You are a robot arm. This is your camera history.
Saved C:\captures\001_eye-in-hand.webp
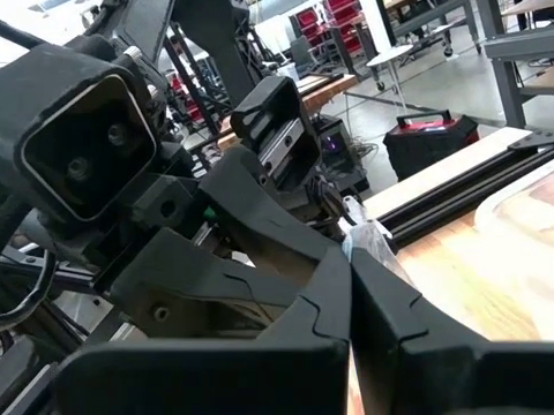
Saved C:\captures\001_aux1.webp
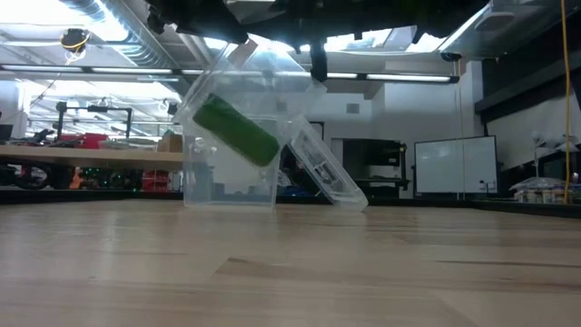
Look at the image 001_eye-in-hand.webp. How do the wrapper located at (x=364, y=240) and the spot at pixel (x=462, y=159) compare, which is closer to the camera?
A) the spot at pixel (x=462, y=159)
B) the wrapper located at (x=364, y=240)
B
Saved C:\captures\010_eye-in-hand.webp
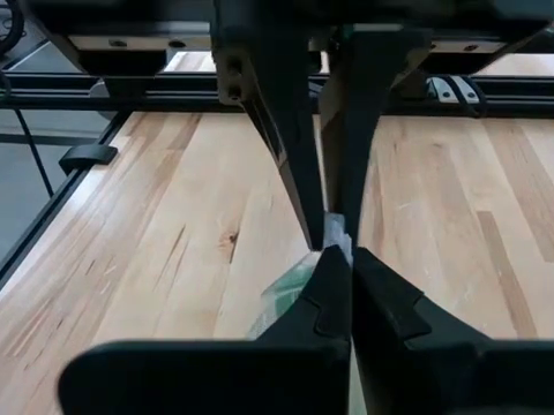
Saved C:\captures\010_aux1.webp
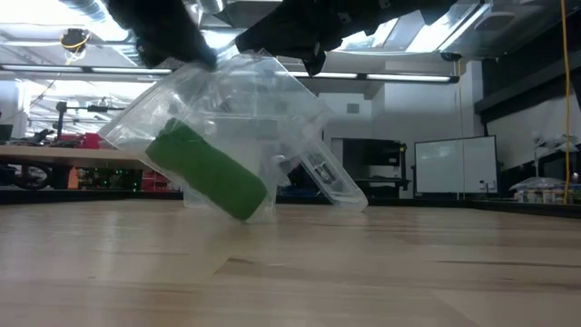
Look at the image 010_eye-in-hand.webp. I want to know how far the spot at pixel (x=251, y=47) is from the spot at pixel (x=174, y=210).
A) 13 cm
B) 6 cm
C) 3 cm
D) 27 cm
D
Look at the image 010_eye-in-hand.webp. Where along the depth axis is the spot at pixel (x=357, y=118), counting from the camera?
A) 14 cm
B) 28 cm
A
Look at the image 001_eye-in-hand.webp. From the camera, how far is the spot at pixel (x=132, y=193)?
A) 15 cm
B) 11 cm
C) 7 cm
A
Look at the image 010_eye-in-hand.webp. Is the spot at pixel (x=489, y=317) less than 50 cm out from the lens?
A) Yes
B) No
A
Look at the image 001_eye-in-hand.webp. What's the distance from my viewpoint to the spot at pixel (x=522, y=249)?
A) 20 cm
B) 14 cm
A
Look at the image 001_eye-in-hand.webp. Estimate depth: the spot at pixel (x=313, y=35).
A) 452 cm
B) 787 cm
A
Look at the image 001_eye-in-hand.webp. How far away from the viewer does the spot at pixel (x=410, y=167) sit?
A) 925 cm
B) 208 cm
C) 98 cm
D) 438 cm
B
